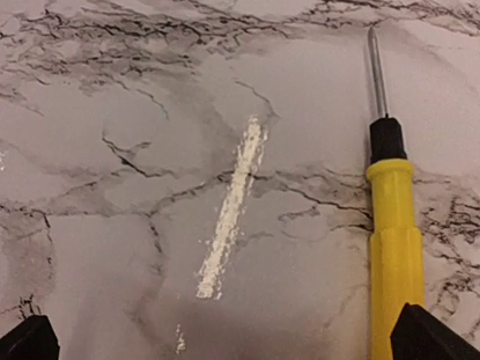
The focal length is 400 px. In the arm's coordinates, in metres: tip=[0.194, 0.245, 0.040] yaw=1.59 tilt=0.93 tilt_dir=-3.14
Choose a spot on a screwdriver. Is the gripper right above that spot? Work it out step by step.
Screwdriver: at (397, 278)
Where the gripper would land: (223, 334)
Offset right in the picture ≈ 0.057 m
Offset up in the picture ≈ 0.014 m
Picture right, in the arm's axes = (cos(yaw), sin(yaw)) = (cos(1.59), sin(1.59)) = (-0.019, 1.000)
Picture up, in the arm's axes = (-sin(yaw), cos(yaw)) = (-1.000, -0.019)
Move = offset right × picture right + offset up × picture up = 0.057 × (-0.019, 1.000) + 0.014 × (-1.000, -0.019) = (-0.015, 0.057) m
Target = tip + move = (0.194, 0.245) + (-0.015, 0.057) = (0.179, 0.302) m
Distance to move = √((-0.015)² + 0.057²) = 0.059 m
Lined up (within 0.02 m)? 0.059 ≥ 0.02, so no
